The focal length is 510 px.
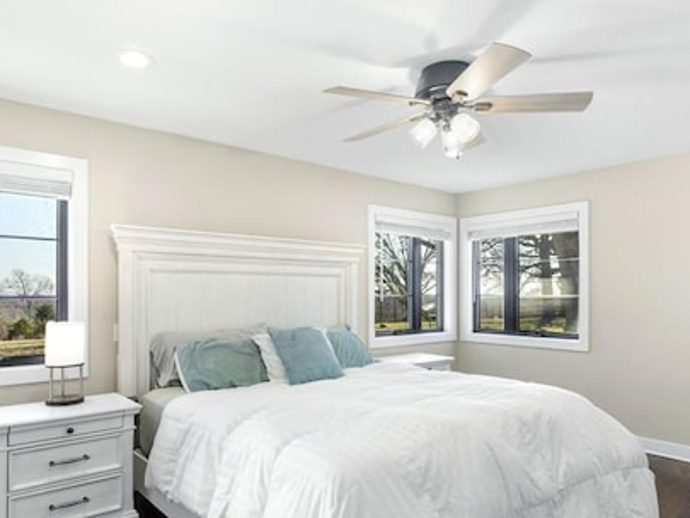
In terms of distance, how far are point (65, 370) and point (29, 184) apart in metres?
1.13

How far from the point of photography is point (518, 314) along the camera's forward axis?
17.4 feet

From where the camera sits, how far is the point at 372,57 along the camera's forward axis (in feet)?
8.09

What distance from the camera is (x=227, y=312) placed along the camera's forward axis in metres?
3.71

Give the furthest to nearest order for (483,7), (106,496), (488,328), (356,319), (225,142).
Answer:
1. (488,328)
2. (356,319)
3. (225,142)
4. (106,496)
5. (483,7)

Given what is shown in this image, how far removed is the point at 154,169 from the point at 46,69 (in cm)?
102

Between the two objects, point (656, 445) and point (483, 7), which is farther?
point (656, 445)

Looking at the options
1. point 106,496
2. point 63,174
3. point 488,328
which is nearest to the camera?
point 106,496

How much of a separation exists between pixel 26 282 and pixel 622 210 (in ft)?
15.0

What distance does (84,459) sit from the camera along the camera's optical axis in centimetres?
253

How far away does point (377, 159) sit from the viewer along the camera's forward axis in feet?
14.3

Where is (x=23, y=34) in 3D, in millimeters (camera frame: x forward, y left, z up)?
(2230, 1413, 977)

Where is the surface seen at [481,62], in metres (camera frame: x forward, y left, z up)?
(1.95, -0.50, 0.72)

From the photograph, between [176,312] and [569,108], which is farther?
[176,312]

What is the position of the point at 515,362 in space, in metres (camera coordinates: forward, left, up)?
(5.16, -1.68, -1.03)

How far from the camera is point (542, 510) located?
86.2 inches

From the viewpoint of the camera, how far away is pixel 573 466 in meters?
2.37

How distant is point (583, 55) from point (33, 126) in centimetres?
300

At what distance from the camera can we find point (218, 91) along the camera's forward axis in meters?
2.87

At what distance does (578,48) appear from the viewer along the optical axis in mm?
2418

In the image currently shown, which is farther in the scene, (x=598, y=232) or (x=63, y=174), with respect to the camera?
(x=598, y=232)

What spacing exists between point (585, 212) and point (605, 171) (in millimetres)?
377

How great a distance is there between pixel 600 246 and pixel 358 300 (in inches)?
85.4
